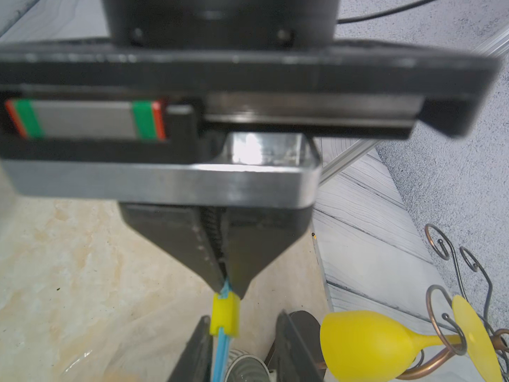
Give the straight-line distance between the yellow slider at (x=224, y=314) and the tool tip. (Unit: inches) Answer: 0.4 inches
